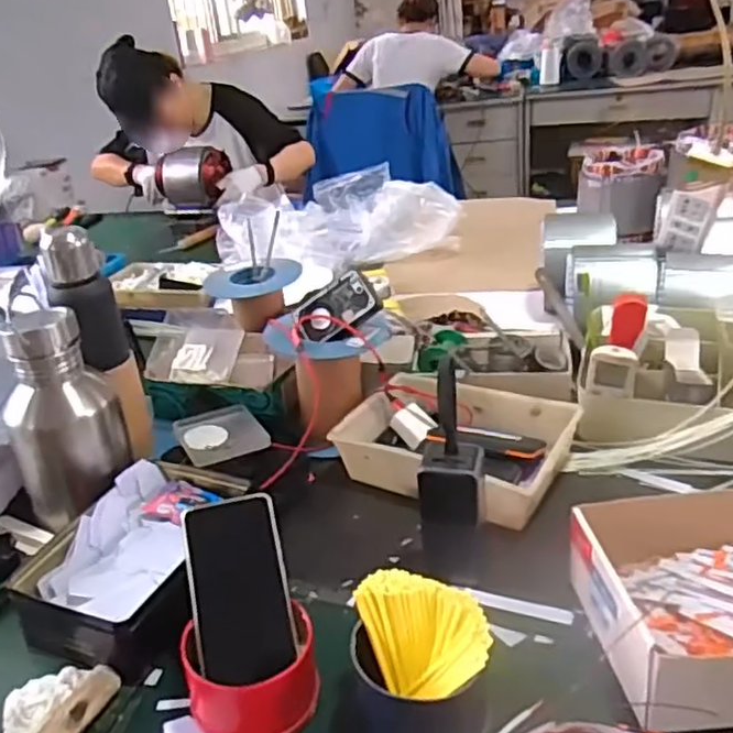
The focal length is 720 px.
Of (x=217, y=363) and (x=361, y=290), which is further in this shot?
(x=217, y=363)

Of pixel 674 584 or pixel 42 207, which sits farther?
pixel 42 207

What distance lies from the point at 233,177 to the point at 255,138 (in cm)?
26.2

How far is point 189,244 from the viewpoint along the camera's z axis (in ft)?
5.645

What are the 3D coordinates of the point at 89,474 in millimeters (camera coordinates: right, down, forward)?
(-304, 118, 775)

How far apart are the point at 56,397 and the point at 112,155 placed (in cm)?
147.9

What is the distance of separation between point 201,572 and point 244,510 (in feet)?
0.253

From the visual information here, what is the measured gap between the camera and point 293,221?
5.153ft

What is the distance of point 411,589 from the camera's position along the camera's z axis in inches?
22.13

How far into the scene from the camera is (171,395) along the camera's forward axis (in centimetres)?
96.6

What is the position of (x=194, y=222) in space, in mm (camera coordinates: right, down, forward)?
(-461, -384, 1891)

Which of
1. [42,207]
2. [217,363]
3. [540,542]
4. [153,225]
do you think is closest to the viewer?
[540,542]

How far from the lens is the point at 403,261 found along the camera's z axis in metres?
1.499

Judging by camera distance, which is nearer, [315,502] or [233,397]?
[315,502]

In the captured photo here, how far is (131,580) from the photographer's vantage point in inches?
26.18

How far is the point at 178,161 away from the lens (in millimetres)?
1844

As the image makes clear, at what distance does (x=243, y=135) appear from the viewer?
202.0cm

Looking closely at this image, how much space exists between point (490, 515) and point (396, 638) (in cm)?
21.0

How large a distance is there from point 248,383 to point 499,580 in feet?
1.358

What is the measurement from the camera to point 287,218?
5.190 ft

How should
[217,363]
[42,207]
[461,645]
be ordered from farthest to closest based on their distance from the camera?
1. [42,207]
2. [217,363]
3. [461,645]

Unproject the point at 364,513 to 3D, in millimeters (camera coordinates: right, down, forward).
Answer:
(-4, 162, 807)

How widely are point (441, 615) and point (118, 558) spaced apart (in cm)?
32.5
